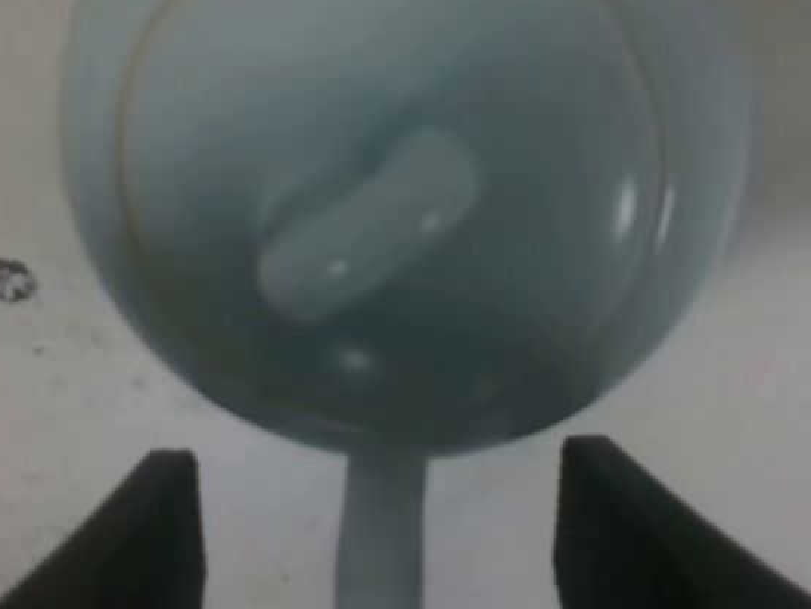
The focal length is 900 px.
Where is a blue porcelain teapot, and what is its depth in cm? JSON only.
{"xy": [398, 183], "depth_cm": 15.1}
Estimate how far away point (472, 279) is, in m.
0.156
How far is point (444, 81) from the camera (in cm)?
14.4
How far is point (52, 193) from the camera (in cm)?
16.2
